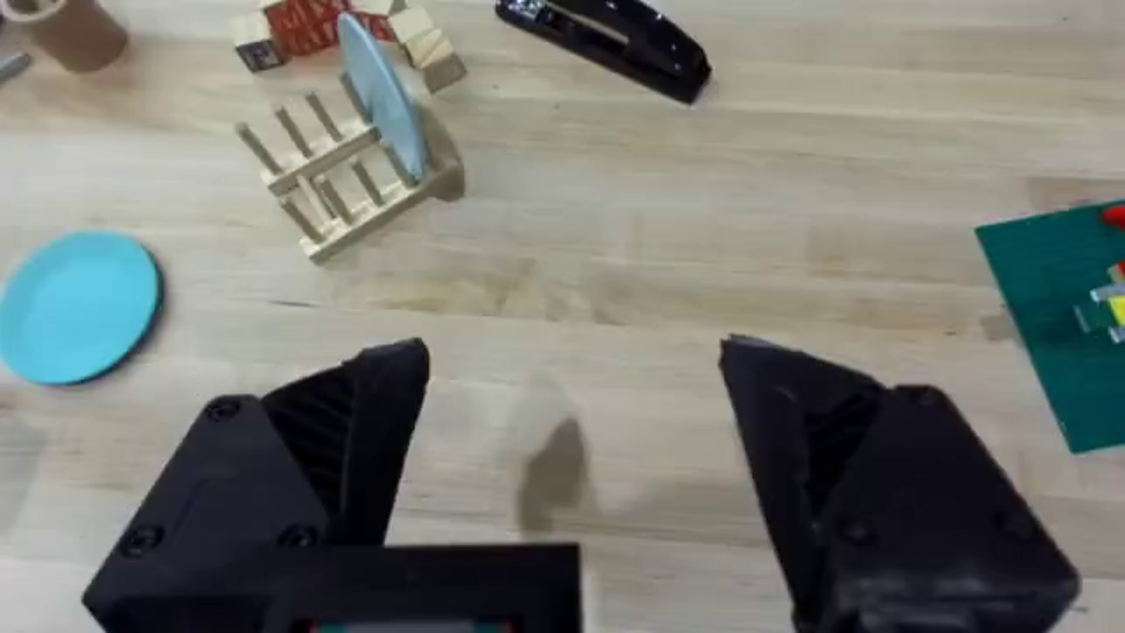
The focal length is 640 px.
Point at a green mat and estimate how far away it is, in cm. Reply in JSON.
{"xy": [1055, 317], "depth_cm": 43.4}
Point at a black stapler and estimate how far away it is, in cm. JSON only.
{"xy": [605, 41], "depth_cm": 50.5}
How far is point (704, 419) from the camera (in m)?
0.42
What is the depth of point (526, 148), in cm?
49.5
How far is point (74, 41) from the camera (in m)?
0.51
